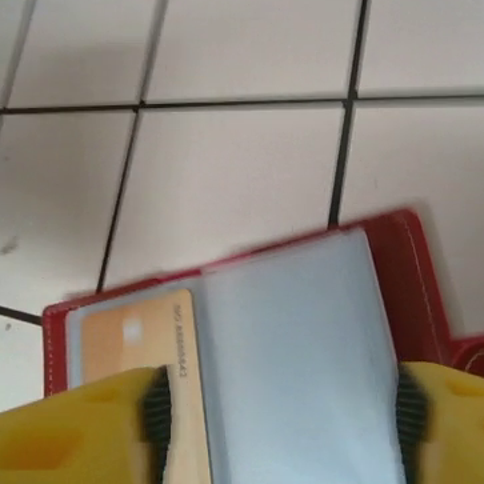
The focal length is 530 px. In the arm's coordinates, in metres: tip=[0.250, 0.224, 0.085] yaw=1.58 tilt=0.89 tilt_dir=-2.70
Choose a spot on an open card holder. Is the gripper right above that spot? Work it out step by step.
Open card holder: at (286, 320)
Going straight down, the gripper lands at: (388, 383)
Gap right in the image: about -0.032 m
Gap up in the image: about 0.019 m
Image right, in the arm's axes = (cos(yaw), sin(yaw)) = (cos(1.58), sin(1.58)) = (-0.009, 1.000)
Image up, in the arm's axes = (-sin(yaw), cos(yaw)) = (-1.000, -0.009)
Move = gap right * image right + gap up * image up = -0.032 * (-0.009, 1.000) + 0.019 * (-1.000, -0.009) = (-0.019, -0.032) m
Goal = tip + move = (0.250, 0.224) + (-0.019, -0.032) = (0.231, 0.192) m
Length of the move = sqrt((-0.019)^2 + (-0.032)^2) = 0.037 m
Lined up (within 0.02 m)? 0.037 >= 0.02, so no
